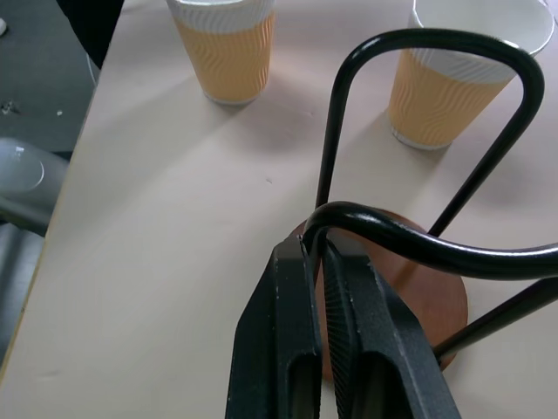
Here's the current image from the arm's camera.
Are the camera and the spot at pixel (40, 171) separated by more than 20cm?
A) Yes
B) No
A

From this vantage point, how far off is the spot at pixel (401, 89)?
A) 22.0cm
B) 13.3cm
C) 36.4cm
A

What is the distance between the camera and the spot at pixel (15, 405)?
A) 10.5cm
B) 17.1cm
C) 27.9cm
B

For this photo, is the spot at pixel (289, 314) or the spot at pixel (532, 64) closer to the camera?
A) the spot at pixel (532, 64)
B) the spot at pixel (289, 314)
B

How far into the scene is the spot at pixel (344, 298), counting from the camera?
A) 3.0cm
B) 6.8cm
C) 4.5cm
B

Please determine how far apart the spot at pixel (15, 405) and the spot at pixel (57, 202) are.
A) 5.8cm
B) 11.6cm
B

What distance separates the spot at pixel (57, 202) from the camera?
A) 5.4cm
B) 10.9cm
C) 22.3cm
D) 45.5cm
C

